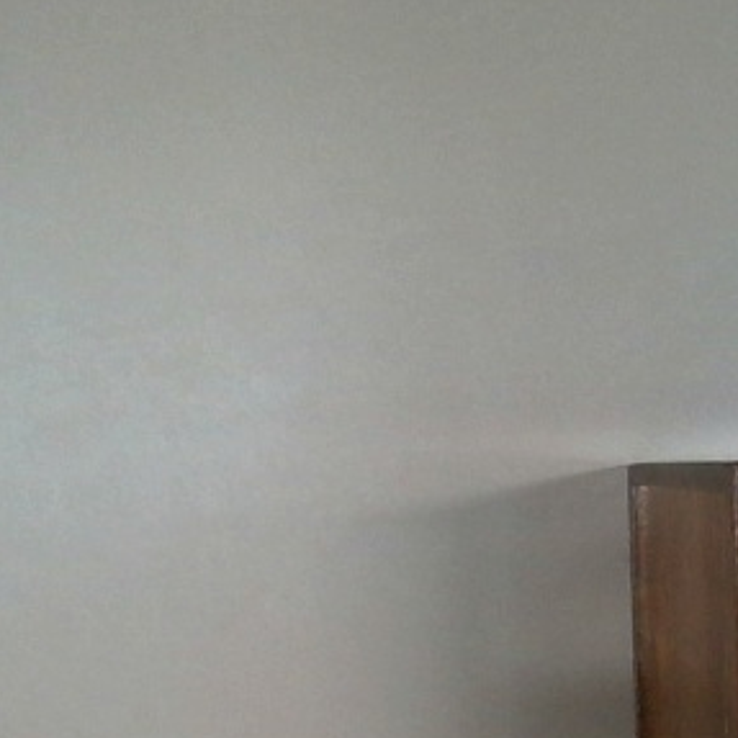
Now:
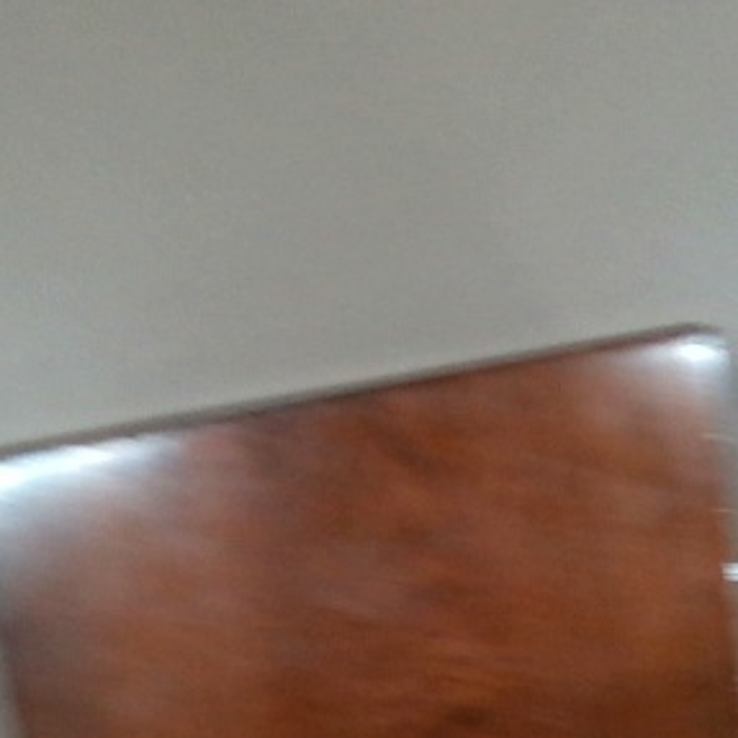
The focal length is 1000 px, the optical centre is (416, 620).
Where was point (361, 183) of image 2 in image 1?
out of view
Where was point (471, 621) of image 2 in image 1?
out of view
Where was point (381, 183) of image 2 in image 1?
out of view
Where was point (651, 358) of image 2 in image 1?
out of view
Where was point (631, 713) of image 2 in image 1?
out of view
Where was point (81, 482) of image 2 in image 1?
out of view
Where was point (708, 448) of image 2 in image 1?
out of view
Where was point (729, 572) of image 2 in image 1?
out of view
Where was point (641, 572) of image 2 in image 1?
out of view
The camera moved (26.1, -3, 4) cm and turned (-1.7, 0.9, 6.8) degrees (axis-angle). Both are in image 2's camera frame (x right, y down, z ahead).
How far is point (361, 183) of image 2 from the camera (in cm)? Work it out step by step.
Match in image 1: out of view, so can't triangulate
Depth ~ 51.0 cm
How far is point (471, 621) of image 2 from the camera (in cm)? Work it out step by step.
Match in image 1: out of view, so can't triangulate
Depth ~ 33.8 cm
